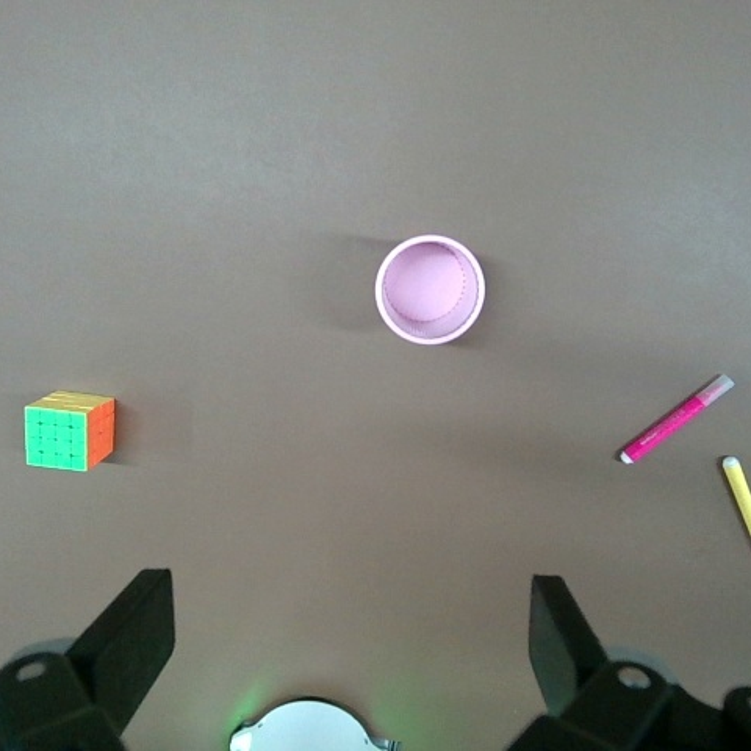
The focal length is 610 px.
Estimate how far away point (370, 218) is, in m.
0.584
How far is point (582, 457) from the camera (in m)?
0.640
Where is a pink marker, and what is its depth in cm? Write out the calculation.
Pixel: (692, 407)
Endpoints: (622, 461), (730, 378)
Span in the image = √((730 - 622)² + (461 - 378)²) = 136 px
Real span ≈ 13.8 cm
Distance = focal length × real span / span in the image = 610 × 13.8 / 136 = 61.9 cm
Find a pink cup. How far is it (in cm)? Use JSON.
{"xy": [432, 285], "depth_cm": 59.4}
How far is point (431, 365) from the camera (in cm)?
61.7
